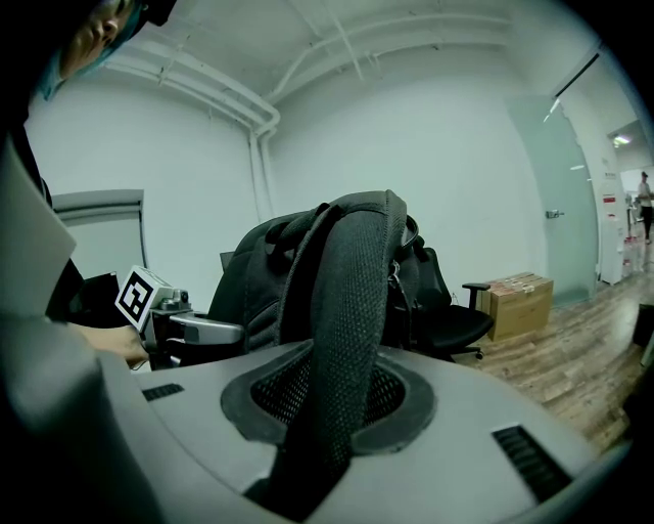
the surface at <440, 178> camera range	1.3 m.
the surface at <385, 170> camera range	1.5 m.
the surface at <404, 175> camera range	1.4 m.
the surface at <240, 171> camera range	1.5 m.
the surface at <427, 308> camera range	1.2 m.
the surface at <290, 177> camera range	1.8 m.
the surface at <289, 164> distance to camera	1.8 m.
